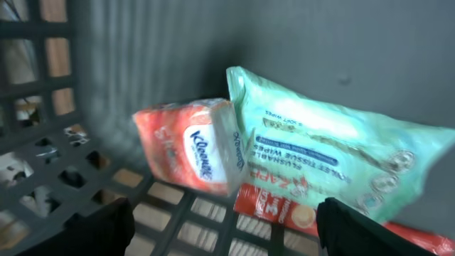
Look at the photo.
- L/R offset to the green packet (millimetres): right by 73
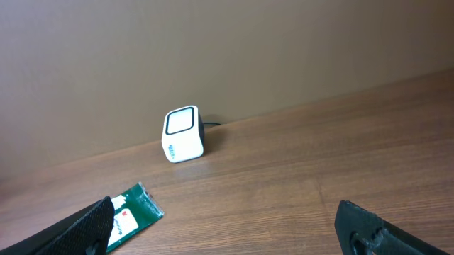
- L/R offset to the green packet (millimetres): left by 150
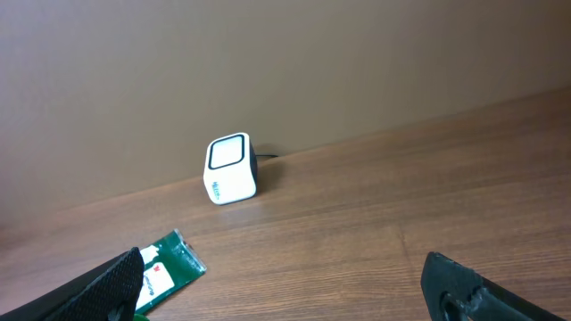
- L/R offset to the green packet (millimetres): left by 151
